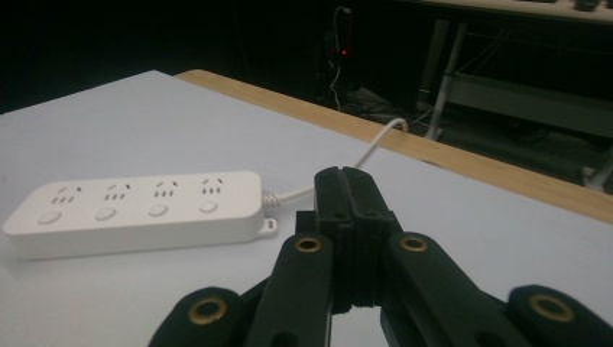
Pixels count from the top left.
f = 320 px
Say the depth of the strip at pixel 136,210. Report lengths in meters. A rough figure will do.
0.3 meters.
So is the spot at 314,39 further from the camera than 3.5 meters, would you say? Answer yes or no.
No.
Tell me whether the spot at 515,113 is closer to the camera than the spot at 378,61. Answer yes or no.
Yes.
